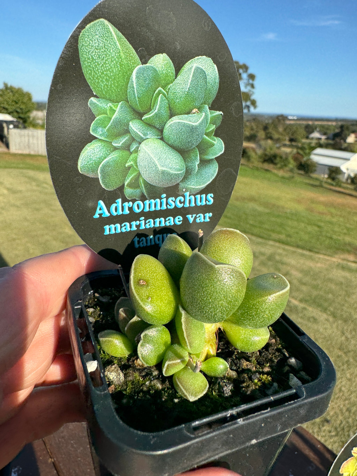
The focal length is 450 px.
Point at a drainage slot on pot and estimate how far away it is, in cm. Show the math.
Location: (245, 412)
Edges: (193, 430), (301, 395)
Apparent size = √((301 − 193)² + (430 − 395)²) = 114 px
Physical size ≈ 3.0 cm
Distance = focal length × physical size ÷ apparent size = 450 × 3.0 ÷ 114 = 11.8 cm
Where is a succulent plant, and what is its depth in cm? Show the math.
Location: (195, 308)
Edges: (108, 353), (278, 274)
Apparent size = √((278 − 108)² + (353 − 274)²) = 187 px
Physical size ≈ 5.3 cm
Distance = focal length × physical size ÷ apparent size = 450 × 5.3 ÷ 187 = 12.8 cm
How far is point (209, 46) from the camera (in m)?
0.155
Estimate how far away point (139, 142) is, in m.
0.154
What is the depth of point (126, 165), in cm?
15.8
